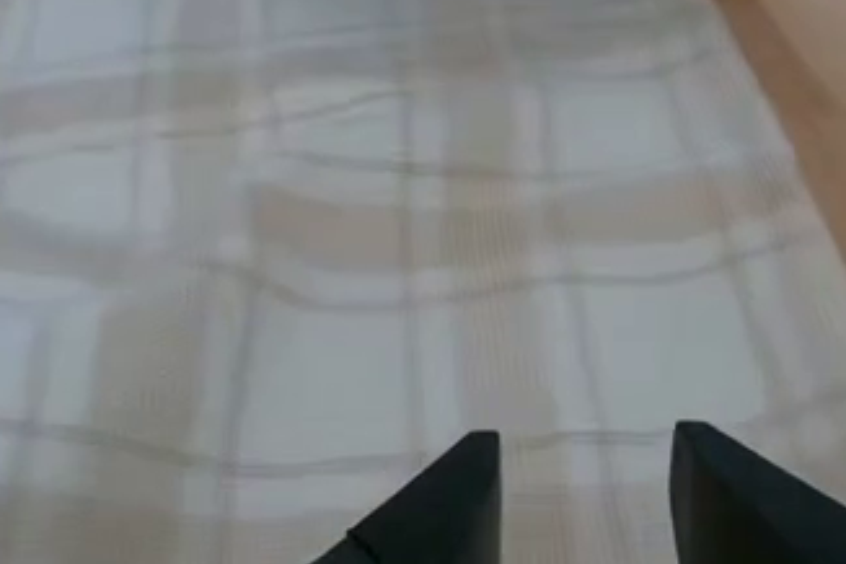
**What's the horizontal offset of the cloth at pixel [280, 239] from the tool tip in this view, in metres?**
Roughly 0.072 metres to the left for the cloth at pixel [280, 239].

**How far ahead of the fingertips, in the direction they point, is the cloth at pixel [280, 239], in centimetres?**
Still 11.5 centimetres.

